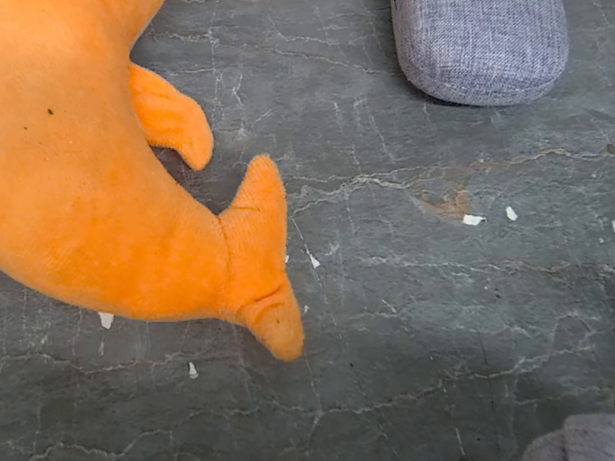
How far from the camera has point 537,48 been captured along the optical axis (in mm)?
215

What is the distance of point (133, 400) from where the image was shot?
155 millimetres

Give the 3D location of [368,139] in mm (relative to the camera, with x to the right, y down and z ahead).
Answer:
(22, -35, 222)

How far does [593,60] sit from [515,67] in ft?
0.23

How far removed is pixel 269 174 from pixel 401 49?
0.281 feet

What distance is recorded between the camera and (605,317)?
0.630 ft

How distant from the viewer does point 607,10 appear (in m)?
0.28

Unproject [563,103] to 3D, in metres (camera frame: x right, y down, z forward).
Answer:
(0.102, -0.050, 0.244)

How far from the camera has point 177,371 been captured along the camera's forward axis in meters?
0.16

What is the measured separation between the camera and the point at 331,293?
183 millimetres

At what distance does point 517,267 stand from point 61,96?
6.23 inches

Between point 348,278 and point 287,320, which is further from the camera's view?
point 348,278

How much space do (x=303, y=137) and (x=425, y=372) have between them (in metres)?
0.10

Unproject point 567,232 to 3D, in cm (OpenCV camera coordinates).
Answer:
(8.7, 0.0, 20.9)

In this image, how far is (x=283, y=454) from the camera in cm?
15.5

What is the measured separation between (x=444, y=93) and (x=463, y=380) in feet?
0.34

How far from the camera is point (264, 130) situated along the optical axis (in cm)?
21.8

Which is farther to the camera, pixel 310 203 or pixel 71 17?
pixel 310 203

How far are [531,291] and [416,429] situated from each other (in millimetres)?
61

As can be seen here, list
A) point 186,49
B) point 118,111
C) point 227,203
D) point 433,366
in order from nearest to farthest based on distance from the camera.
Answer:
point 118,111, point 433,366, point 227,203, point 186,49

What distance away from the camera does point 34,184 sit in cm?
13.1

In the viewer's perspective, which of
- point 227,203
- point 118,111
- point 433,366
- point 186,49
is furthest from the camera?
point 186,49

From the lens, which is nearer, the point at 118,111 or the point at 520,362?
the point at 118,111
